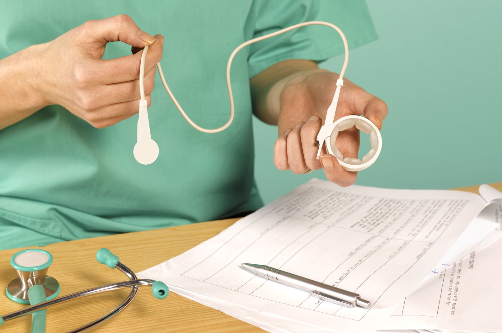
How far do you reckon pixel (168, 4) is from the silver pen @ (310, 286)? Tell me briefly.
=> Looks like 471 millimetres.
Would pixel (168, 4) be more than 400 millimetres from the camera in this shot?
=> Yes.
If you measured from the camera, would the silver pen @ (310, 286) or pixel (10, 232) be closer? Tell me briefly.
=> It looks like the silver pen @ (310, 286) is nearer.
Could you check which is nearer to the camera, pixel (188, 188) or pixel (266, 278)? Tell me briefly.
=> Pretty sure it's pixel (266, 278).
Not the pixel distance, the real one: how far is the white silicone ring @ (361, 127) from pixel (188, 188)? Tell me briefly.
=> That's roughly 334 millimetres.
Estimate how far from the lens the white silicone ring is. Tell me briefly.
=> Looks like 836 millimetres.
